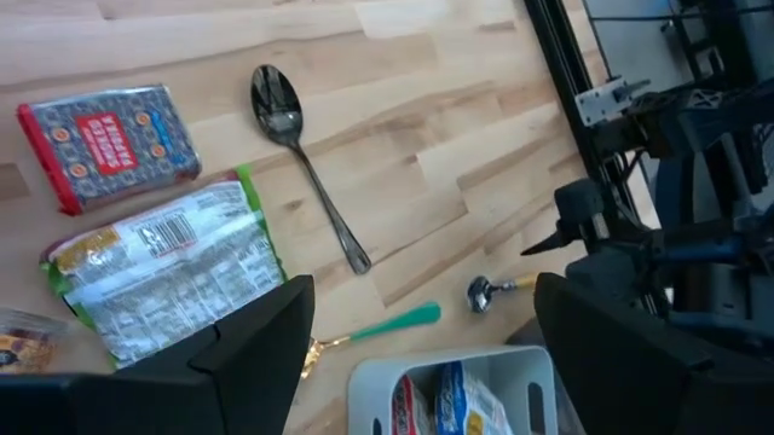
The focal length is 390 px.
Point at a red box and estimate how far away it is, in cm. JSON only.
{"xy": [108, 144], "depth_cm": 24.2}
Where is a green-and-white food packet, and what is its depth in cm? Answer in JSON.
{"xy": [163, 272], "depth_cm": 25.1}
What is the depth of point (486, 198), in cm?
48.9
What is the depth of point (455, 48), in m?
0.497
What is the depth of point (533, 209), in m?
0.538
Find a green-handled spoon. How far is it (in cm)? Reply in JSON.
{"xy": [393, 325], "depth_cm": 38.7}
